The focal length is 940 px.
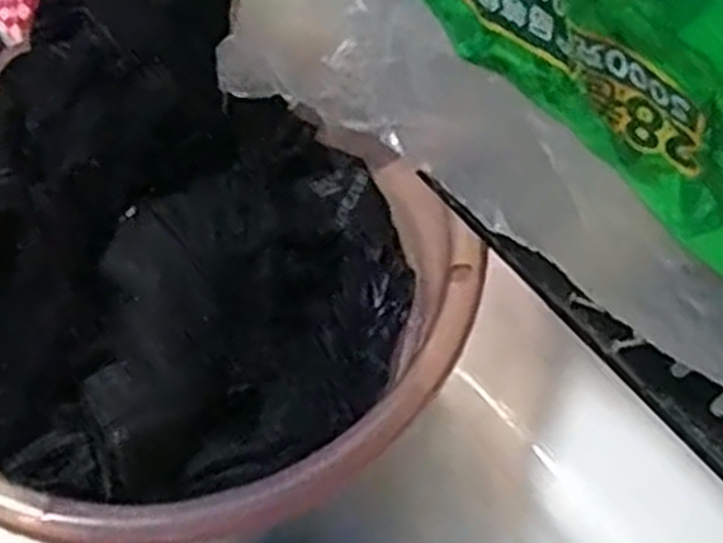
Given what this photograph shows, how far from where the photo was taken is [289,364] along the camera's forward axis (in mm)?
542

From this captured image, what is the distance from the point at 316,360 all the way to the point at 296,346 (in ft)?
0.047

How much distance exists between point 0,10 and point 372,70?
23.33 inches

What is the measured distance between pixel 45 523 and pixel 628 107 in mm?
331

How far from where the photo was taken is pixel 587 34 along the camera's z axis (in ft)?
0.803

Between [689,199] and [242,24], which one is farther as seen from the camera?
[242,24]

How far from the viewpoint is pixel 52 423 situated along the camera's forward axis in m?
0.469

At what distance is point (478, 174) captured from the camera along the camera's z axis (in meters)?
0.334

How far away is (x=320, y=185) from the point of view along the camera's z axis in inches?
23.77

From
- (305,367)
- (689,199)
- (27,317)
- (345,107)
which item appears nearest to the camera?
(689,199)

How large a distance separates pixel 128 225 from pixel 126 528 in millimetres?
166

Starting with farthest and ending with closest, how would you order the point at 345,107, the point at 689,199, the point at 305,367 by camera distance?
1. the point at 305,367
2. the point at 345,107
3. the point at 689,199

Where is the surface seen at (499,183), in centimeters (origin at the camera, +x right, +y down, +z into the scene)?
(4.8, -3.1, 32.5)

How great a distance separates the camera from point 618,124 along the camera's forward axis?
26.2cm

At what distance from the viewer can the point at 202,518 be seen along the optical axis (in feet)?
1.471

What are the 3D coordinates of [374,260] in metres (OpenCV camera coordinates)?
(0.009, -0.008, 0.607)

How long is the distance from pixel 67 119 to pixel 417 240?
23.3 cm

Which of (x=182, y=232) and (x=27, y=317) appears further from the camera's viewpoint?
(x=182, y=232)

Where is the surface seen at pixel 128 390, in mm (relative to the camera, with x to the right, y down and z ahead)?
(-119, 60, 494)

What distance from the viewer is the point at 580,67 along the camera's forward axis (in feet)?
0.852

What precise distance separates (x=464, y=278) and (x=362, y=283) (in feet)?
0.358

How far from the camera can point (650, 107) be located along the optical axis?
24.8 centimetres
